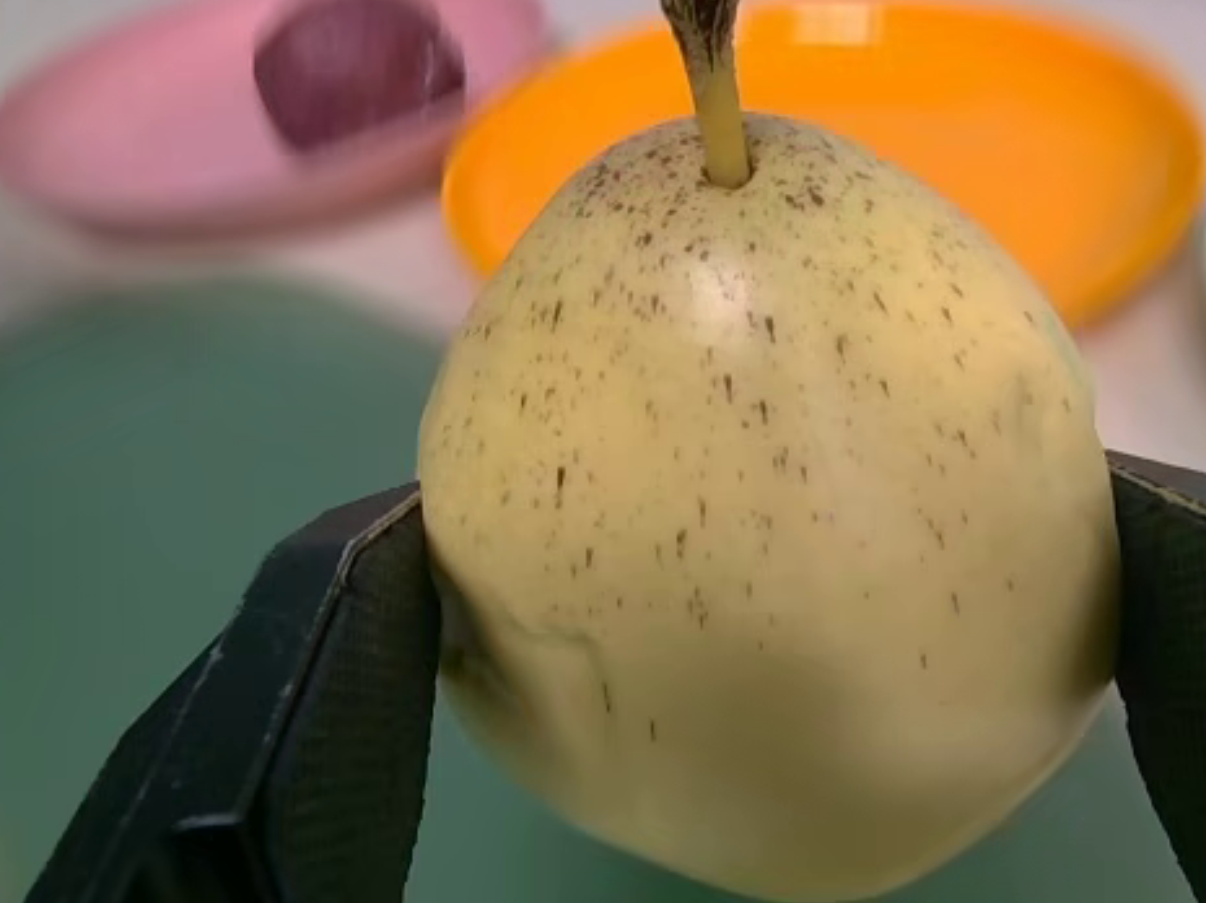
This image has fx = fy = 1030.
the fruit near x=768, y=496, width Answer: 63 mm.
